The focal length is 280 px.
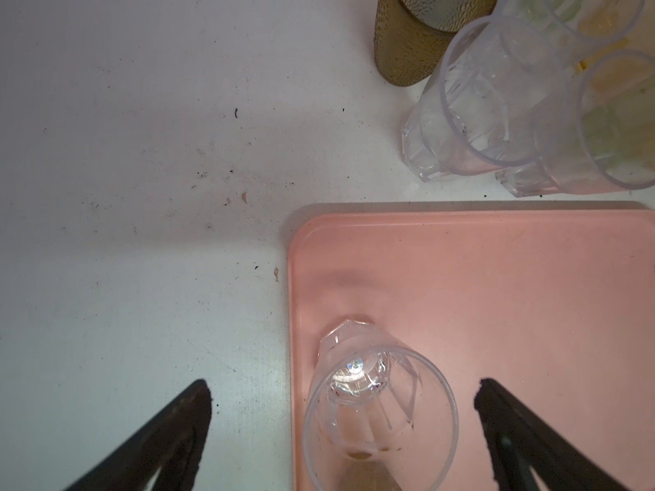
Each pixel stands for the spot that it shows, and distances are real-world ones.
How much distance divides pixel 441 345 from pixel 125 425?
0.26 metres

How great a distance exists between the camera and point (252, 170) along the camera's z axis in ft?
0.75

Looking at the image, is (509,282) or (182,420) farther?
(509,282)

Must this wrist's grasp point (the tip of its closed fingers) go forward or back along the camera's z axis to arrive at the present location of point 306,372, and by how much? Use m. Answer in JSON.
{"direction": "forward", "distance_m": 0.134}

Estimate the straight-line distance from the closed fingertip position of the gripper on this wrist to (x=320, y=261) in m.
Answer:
0.14

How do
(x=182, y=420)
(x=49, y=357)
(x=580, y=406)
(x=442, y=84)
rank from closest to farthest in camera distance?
(x=182, y=420) → (x=442, y=84) → (x=49, y=357) → (x=580, y=406)

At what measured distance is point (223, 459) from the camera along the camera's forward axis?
22.6cm

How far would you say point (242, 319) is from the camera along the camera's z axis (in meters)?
0.23

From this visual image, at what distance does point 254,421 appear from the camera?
0.23 metres

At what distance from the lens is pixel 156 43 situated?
22.4 cm

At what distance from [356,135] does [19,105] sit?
0.25m

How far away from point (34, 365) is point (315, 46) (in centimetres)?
31.5

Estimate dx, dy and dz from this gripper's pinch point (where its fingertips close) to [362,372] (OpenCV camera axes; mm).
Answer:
(25, 50, 136)

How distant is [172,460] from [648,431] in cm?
42.0

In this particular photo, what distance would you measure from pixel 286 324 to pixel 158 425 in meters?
0.15

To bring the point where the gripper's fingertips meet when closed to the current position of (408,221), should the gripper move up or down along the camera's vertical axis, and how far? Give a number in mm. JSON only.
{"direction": "up", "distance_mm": 69}

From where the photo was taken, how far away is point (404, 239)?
0.24 m

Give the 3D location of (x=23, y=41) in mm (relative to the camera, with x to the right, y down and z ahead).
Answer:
(-224, -141, 216)

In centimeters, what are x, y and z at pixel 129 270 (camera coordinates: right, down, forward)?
(-15.0, 1.7, 22.1)

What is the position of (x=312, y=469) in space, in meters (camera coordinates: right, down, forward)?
(-0.007, 0.105, 0.140)

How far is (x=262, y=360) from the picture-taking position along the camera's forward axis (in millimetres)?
229

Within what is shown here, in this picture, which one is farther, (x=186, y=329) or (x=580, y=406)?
(x=580, y=406)

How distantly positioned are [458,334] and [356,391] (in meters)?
0.10

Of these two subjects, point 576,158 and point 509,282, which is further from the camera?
point 509,282

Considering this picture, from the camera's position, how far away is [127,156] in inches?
8.71

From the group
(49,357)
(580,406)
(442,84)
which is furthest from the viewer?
(580,406)

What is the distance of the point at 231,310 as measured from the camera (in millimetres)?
227
